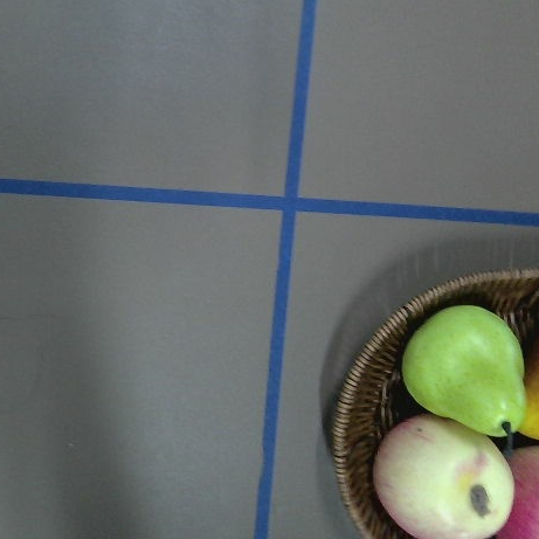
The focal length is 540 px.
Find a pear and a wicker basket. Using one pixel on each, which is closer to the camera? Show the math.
Pear: at (462, 368), depth ≈ 33.1 cm
Wicker basket: at (375, 401), depth ≈ 39.5 cm
Comparison: 33.1 < 39.5
Closer to the camera: pear
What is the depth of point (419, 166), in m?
0.396
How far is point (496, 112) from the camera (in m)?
0.398
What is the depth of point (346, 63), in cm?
38.7
